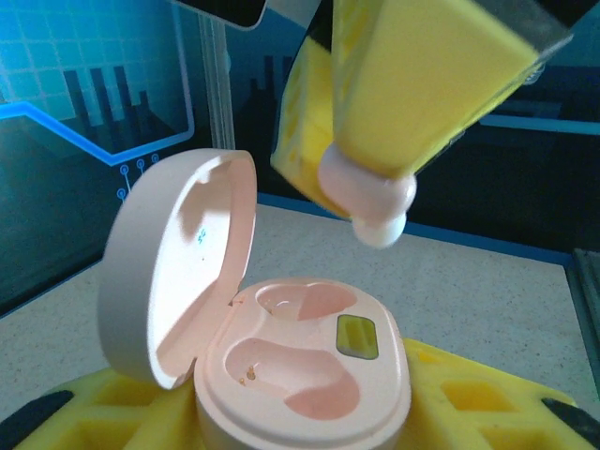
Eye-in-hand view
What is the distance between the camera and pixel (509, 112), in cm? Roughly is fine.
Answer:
Approximately 59 cm.
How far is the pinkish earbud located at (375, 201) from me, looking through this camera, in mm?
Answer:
That's 72 mm.
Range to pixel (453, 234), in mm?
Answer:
Its depth is about 699 mm.
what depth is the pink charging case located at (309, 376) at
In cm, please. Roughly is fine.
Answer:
About 7 cm from the camera.
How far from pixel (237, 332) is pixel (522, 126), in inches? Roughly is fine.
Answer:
About 26 in.
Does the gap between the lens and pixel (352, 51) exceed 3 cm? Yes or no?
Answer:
yes
